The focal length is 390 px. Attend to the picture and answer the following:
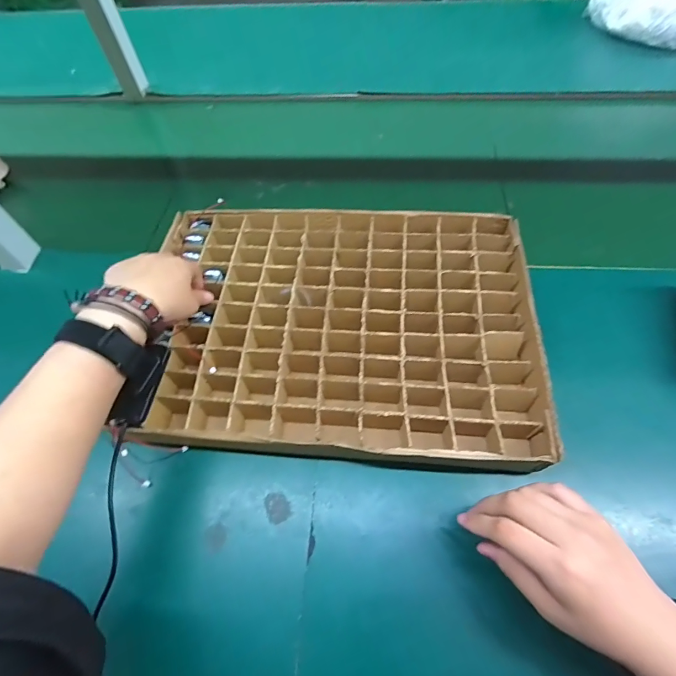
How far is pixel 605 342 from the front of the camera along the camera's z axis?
448mm

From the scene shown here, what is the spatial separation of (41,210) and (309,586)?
29.06 inches

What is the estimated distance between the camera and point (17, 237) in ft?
1.61

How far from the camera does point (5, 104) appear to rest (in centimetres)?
66.7

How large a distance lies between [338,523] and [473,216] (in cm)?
36.3

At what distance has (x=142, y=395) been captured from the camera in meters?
0.32

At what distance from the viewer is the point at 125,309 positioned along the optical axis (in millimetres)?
298

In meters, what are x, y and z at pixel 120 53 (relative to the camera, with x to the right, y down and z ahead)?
(-0.377, -0.491, 0.668)

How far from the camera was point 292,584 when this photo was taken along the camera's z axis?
326 millimetres

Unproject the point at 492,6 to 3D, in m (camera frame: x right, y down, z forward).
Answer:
(0.311, -0.668, 0.780)

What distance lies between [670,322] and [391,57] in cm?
73.3

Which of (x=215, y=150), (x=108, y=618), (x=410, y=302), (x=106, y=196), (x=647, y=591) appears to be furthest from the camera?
(x=215, y=150)

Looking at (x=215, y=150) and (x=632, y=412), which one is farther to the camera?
(x=215, y=150)

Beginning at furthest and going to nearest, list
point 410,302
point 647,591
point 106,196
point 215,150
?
point 215,150, point 106,196, point 410,302, point 647,591

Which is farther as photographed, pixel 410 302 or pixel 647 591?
pixel 410 302

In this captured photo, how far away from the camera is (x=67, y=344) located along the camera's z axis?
276 mm

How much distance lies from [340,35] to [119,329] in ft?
2.67

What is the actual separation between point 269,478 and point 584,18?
1.07 meters

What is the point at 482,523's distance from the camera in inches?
10.63

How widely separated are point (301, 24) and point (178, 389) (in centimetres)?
79.5

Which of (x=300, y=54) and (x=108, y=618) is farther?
(x=300, y=54)

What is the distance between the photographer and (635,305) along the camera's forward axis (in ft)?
1.43

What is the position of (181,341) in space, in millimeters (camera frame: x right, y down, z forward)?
(-171, 3, 423)
